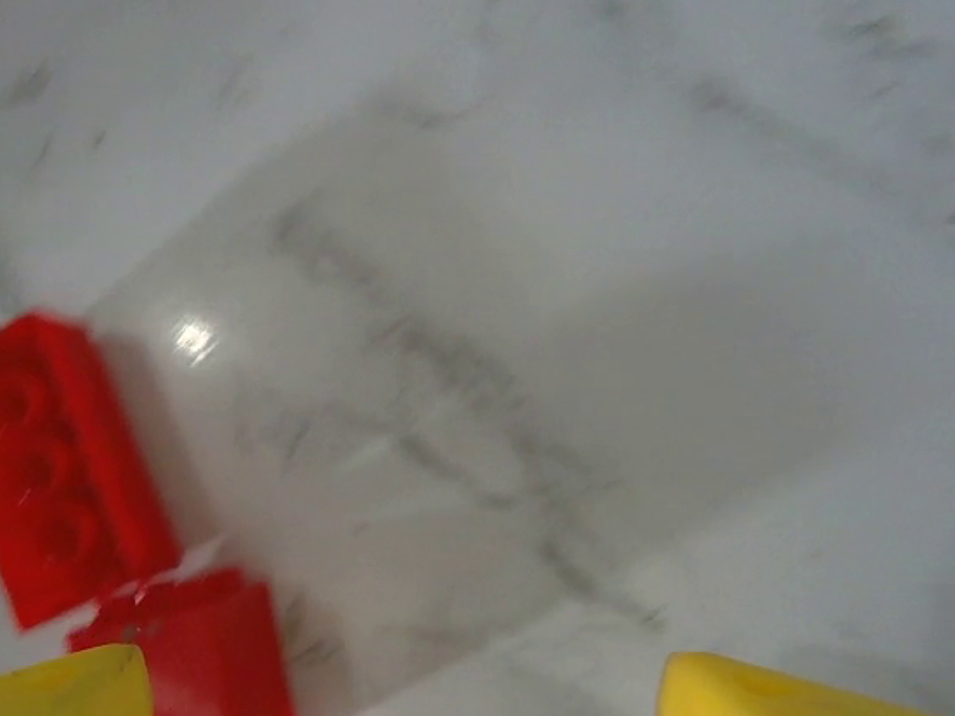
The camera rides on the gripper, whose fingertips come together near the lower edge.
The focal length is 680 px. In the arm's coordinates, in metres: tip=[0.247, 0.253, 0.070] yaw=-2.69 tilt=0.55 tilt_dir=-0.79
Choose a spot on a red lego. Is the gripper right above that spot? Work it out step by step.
Red lego: at (71, 512)
Spot straight below the gripper: (457, 610)
Offset right in the picture ≈ -0.079 m
Offset up in the picture ≈ 0.022 m
Picture right, in the arm's axes = (cos(yaw), sin(yaw)) = (cos(-2.69), sin(-2.69)) = (-0.900, -0.436)
Picture up, in the arm's axes = (-sin(yaw), cos(yaw)) = (0.436, -0.900)
Move = offset right × picture right + offset up × picture up = -0.079 × (-0.900, -0.436) + 0.022 × (0.436, -0.900) = (0.081, 0.015) m
Target = tip + move = (0.247, 0.253) + (0.081, 0.015) = (0.328, 0.268) m
Distance to move = √(0.081² + 0.015²) = 0.082 m
Lined up (within 0.02 m)? 0.082 ≥ 0.02, so no
